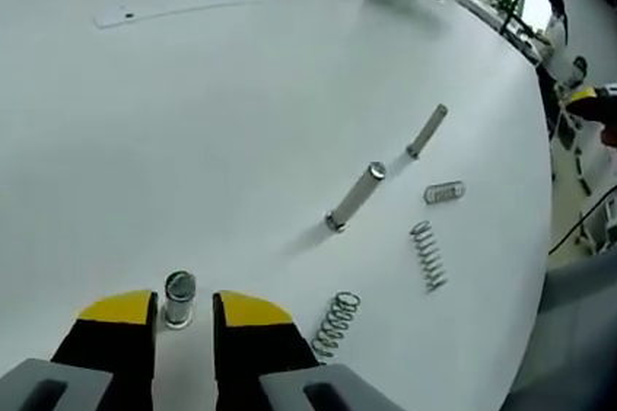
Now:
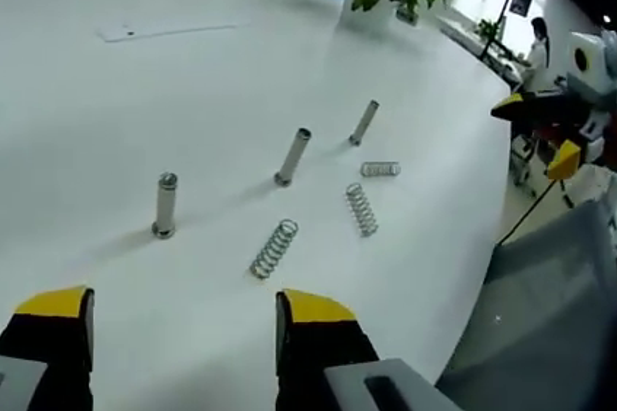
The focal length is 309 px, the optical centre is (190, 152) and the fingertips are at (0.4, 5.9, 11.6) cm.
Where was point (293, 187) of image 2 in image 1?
[349, 230]
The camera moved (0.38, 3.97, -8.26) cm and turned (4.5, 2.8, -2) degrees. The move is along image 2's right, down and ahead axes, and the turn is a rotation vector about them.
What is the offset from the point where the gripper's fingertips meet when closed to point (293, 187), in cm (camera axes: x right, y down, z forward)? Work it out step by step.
Same point in image 1: (349, 230)
Lens distortion: too large to triangulate
Depth ≈ 27.1 cm
Right of the camera ≈ 9.4 cm
Down from the camera ≈ 3.2 cm
From the fingertips = (right, down, depth) - fingertips = (9.4, 3.2, 27.1) - (0.4, 5.9, 11.6) = (9.0, -2.7, 15.5) cm
Is that point where the fingertips would close? no
